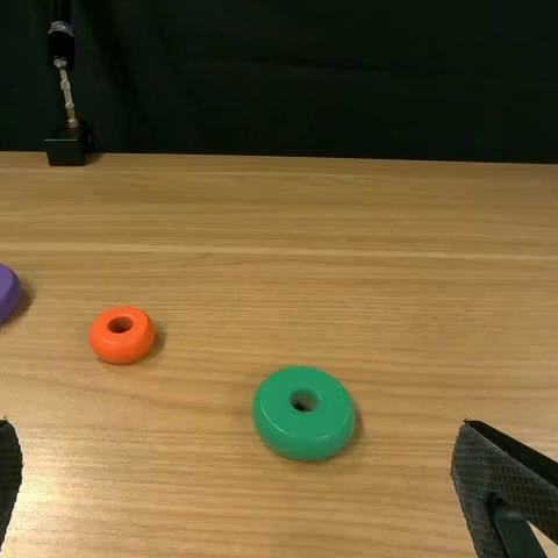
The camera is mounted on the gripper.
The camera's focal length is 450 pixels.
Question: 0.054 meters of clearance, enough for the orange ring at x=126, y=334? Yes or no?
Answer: yes

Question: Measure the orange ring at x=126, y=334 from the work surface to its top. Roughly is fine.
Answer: 0.02 meters

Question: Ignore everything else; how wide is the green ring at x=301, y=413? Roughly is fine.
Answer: 0.06 meters

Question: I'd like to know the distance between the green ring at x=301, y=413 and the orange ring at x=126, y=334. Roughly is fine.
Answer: 0.13 meters

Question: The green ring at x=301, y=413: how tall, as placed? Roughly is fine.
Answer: 0.02 meters

